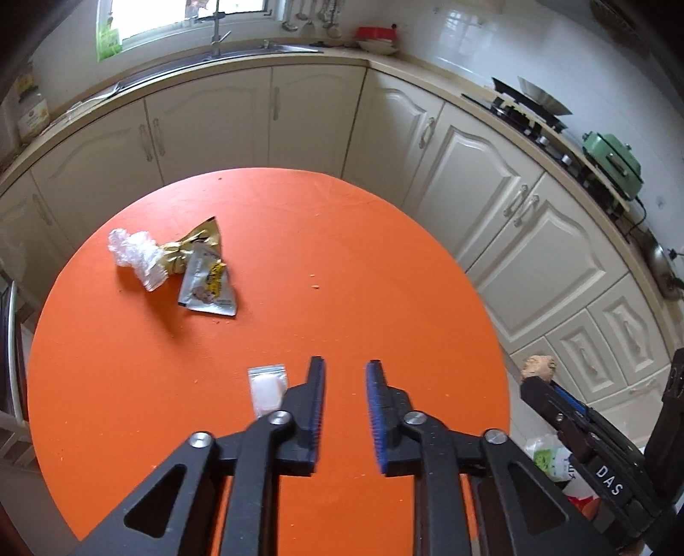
Q: nearer the camera? the spot at (366,163) or the spot at (415,373)
A: the spot at (415,373)
Q: Straight-line distance, the spot at (219,435) to the spot at (314,155)? Report lengths in inches.
A: ~45.1 inches
Q: Which has the lower depth value, the spot at (316,273) or the spot at (314,155)?
A: the spot at (316,273)
